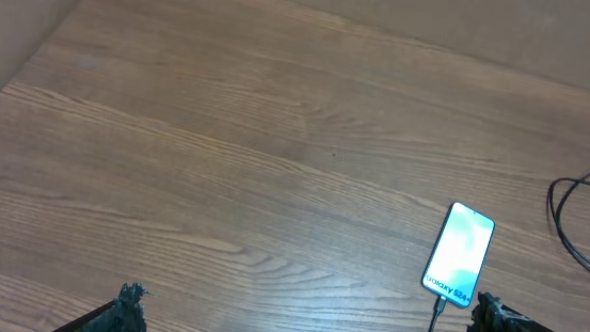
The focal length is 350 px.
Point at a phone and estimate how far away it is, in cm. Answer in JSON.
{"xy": [464, 239], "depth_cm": 55.2}
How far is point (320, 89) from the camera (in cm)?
64.9
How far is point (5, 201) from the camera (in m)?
0.489
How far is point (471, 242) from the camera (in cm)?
55.0
